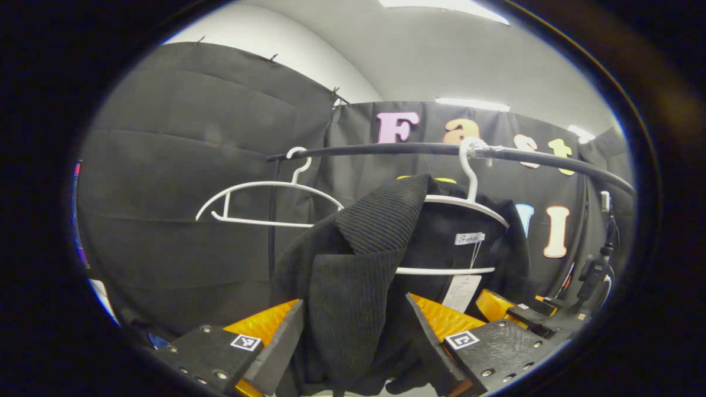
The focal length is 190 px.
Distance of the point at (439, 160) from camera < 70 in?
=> yes
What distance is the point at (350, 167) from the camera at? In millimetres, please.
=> around 1249 mm
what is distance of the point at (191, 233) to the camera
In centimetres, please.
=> around 59 cm
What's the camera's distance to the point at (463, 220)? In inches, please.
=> around 8 in
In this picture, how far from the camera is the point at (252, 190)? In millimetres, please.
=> around 875 mm
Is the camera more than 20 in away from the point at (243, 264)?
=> yes
